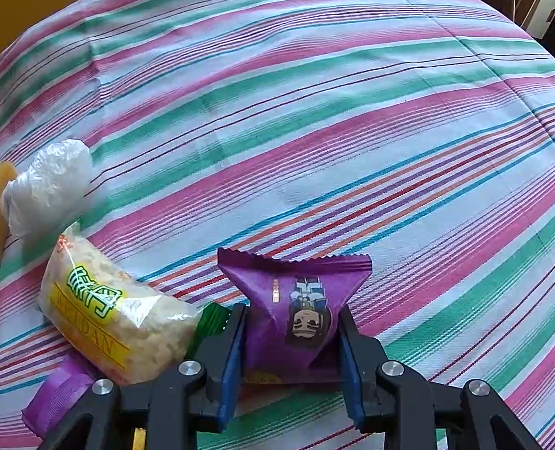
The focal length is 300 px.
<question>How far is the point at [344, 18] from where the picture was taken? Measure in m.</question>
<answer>about 0.216 m</answer>
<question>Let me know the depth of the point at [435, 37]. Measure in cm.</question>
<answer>about 20.8 cm</answer>
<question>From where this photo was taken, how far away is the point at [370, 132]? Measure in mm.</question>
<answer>about 162 mm</answer>
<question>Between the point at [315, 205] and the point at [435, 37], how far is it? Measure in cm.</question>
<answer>about 22.4 cm</answer>
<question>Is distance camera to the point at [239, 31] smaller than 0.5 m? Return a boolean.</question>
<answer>true</answer>
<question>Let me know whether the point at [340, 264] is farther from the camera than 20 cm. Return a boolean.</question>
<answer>false</answer>
